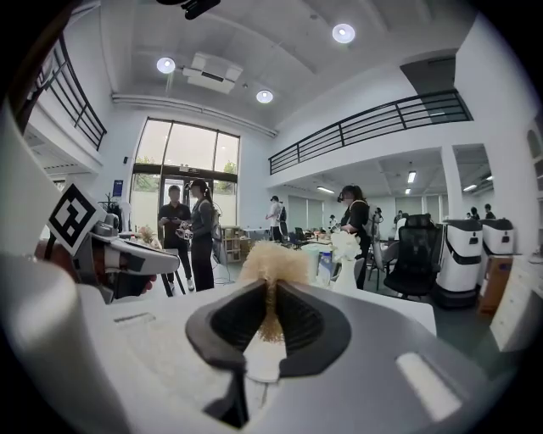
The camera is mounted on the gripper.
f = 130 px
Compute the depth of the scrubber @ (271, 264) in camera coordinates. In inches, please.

It's 4.4 in away.

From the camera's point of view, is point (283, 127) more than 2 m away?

yes

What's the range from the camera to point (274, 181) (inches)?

Roughly 198.2 in from the viewpoint.

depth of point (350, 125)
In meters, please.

Depth: 2.636 m.

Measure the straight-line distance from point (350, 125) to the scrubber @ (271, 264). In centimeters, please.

Estimated: 407.0 cm.

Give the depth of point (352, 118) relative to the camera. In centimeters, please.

253.9 cm, roughly.

